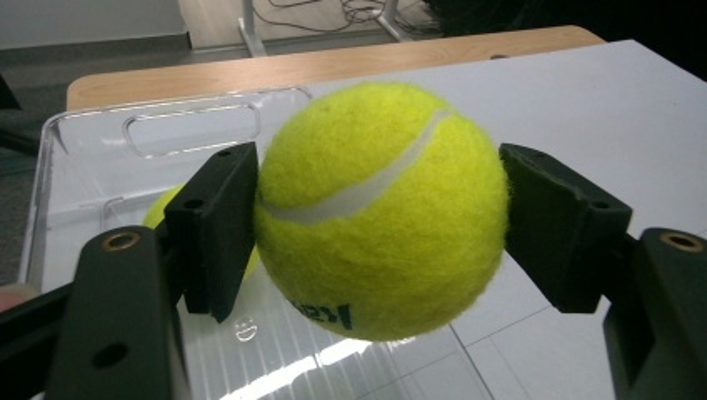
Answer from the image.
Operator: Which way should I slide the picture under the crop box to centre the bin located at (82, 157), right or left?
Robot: Right.
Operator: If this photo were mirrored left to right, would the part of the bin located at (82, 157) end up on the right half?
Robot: Yes.
